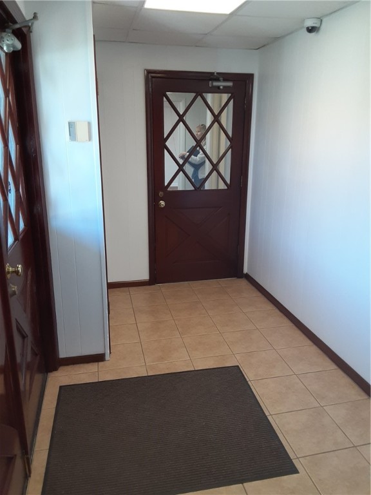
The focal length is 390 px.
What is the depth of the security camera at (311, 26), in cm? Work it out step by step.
Endpoints: (304, 25), (321, 25)
Real size ~ 11.9 cm
Apparent size = 321 - 304 = 17 px
Depth = focal length * real size / apparent size = 390 * 11.9 / 17 = 273.0 cm
